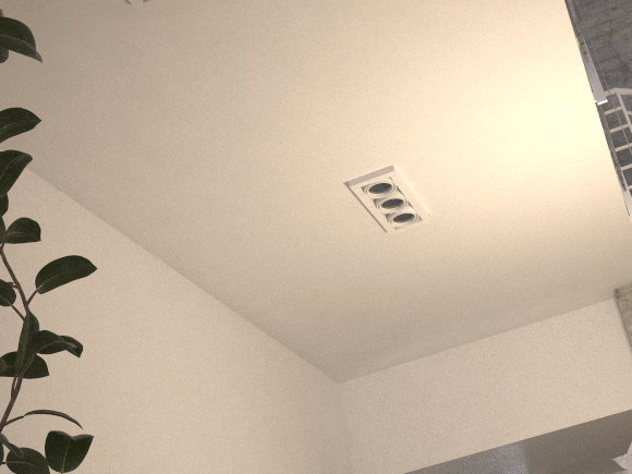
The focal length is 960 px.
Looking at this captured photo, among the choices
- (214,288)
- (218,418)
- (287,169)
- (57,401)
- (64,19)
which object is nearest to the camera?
(64,19)

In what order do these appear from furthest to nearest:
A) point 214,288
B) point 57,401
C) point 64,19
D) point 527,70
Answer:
point 214,288 → point 527,70 → point 57,401 → point 64,19

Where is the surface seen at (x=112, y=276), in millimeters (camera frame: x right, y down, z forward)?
(-1012, 195, 4884)

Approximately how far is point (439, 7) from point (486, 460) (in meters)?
4.25

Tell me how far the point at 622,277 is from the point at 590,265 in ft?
1.38

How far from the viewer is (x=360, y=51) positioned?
4.11 m

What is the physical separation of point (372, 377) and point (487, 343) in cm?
95

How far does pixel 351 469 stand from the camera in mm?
7255

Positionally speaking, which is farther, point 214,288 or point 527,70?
point 214,288

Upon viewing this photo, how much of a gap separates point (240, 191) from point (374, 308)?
187 cm

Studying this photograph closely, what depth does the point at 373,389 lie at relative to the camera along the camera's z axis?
748 cm

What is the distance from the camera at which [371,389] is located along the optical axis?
7.49m

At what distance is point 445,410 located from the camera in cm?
718

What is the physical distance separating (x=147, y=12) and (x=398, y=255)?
2599mm

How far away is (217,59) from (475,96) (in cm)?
127

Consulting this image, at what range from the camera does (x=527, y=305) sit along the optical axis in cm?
686

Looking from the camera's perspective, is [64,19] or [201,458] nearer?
[64,19]

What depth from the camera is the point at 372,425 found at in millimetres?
7369

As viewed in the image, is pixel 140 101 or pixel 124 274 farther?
pixel 124 274

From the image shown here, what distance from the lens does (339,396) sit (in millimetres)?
7549

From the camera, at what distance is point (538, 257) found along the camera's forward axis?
6.18 meters

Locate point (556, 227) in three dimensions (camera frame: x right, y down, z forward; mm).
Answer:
(1471, -60, 5840)

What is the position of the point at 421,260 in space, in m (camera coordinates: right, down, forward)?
(0.65, 0.15, 5.95)
